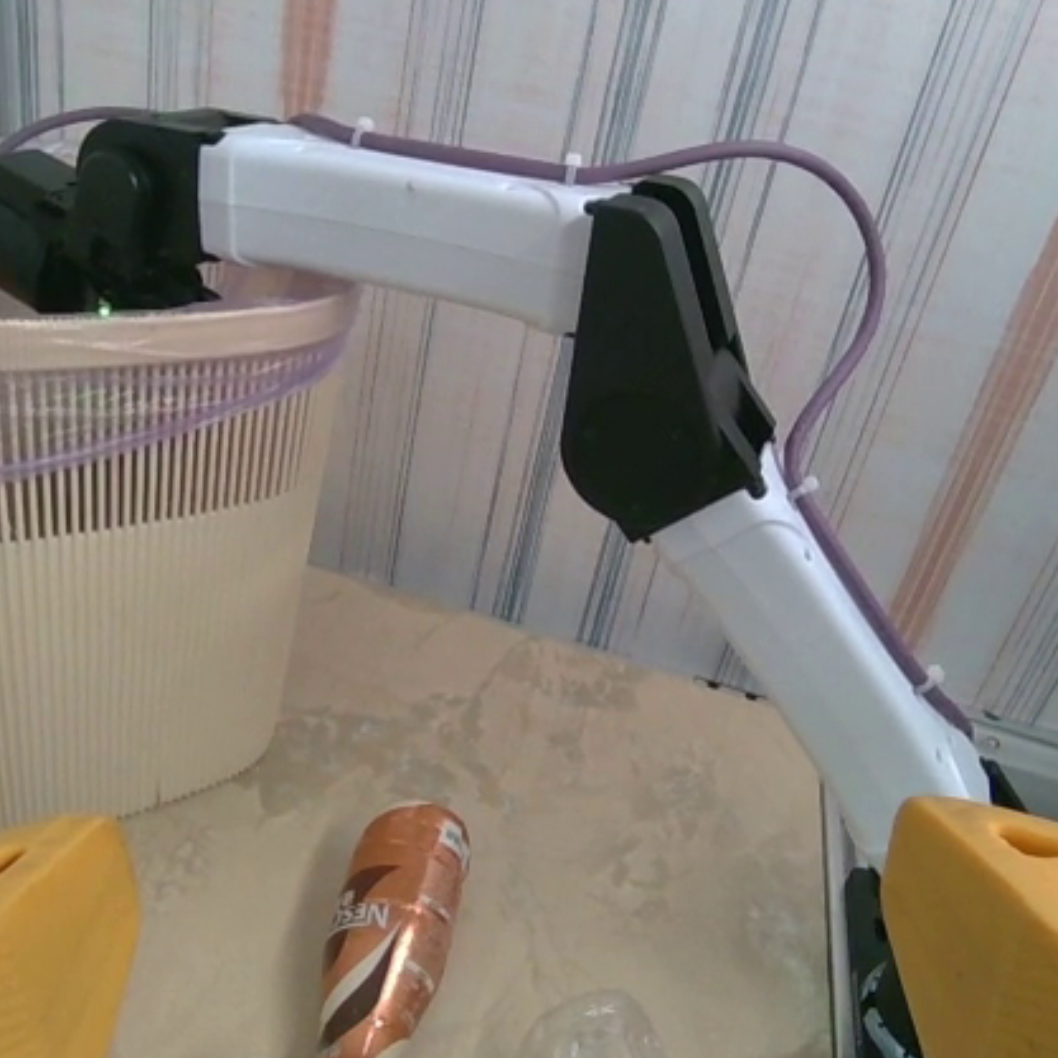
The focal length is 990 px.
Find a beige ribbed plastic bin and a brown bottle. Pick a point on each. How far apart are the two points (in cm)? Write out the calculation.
Beige ribbed plastic bin: pixel (82, 493), depth ≈ 42.3 cm
Brown bottle: pixel (409, 866), depth ≈ 47.3 cm
Difference across the image ≈ 22.5 cm
Depth difference = 47.3 - 42.3 = 5.0 cm
Total distance = √(difference across the image² + depth difference²) = √(22.5² + 5.0²) = 23.0 cm
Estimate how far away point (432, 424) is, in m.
0.784
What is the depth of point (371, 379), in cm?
78.2
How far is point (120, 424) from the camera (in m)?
0.414
